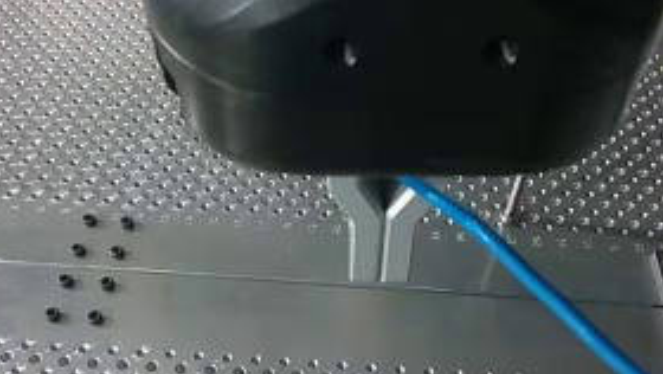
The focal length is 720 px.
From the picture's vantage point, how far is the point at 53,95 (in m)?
0.680

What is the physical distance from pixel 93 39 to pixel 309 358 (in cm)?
43.3

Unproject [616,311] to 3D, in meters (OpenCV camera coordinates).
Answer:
(0.210, 0.092, 0.528)

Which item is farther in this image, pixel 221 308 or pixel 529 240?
pixel 529 240

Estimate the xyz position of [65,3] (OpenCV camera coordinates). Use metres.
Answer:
(-0.286, -0.196, 0.786)

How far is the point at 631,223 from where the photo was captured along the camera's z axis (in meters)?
0.587

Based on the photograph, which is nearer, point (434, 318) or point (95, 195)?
point (434, 318)

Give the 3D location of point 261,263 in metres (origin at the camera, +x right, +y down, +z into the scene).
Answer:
(-0.054, 0.059, 0.549)

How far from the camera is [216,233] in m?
0.570

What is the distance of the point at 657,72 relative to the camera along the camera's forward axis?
28.54 inches

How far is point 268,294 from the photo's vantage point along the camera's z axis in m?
0.530

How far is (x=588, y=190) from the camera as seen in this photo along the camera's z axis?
611 mm

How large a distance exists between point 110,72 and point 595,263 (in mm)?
477

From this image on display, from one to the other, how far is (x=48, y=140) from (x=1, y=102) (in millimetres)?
74

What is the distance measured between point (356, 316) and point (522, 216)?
0.170 meters

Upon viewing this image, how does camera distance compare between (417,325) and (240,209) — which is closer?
(417,325)

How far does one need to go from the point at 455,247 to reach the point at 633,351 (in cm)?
14.7

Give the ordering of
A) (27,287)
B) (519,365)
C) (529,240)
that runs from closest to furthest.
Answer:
(519,365), (27,287), (529,240)

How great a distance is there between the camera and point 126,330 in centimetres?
50.5

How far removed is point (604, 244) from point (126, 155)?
406 millimetres

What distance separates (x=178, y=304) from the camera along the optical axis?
1.712ft

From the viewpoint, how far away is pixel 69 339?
1.636ft

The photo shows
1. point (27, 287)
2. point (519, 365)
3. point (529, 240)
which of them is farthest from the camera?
point (529, 240)
